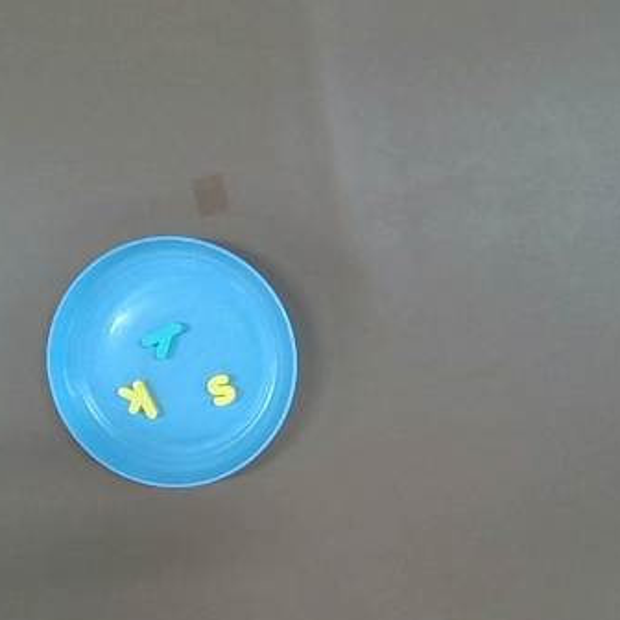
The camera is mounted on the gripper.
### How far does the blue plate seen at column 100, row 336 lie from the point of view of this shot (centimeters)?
57.8

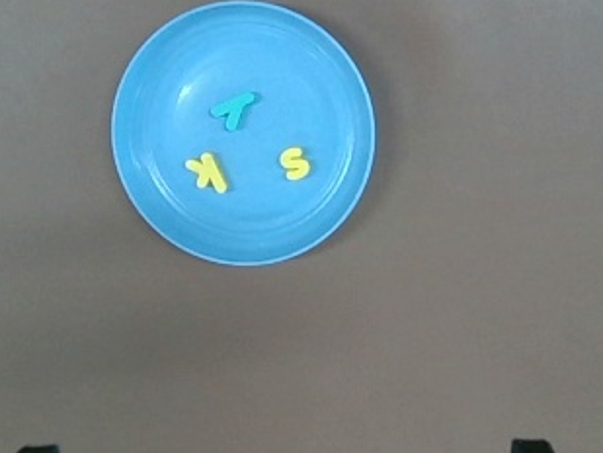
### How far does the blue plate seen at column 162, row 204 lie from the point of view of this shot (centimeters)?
58.5

